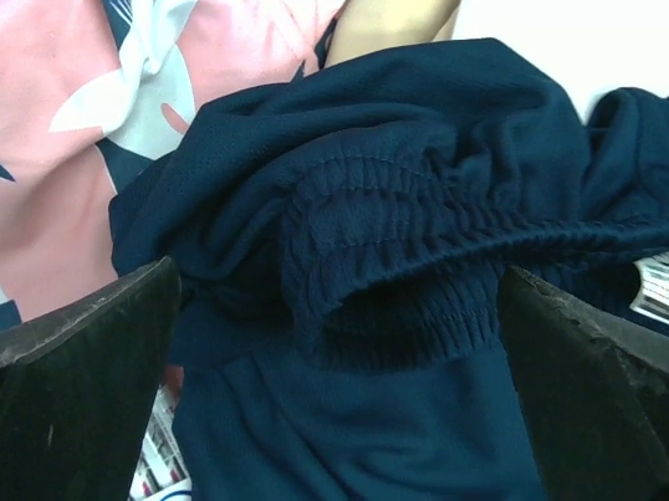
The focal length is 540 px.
To centre the pink patterned garment located at [42, 27] in the frame, would a left or right pan of the camera help?
left
If you ran np.fliplr on the photo, which side would the pink patterned garment located at [42, 27] appear on, left or right?
right
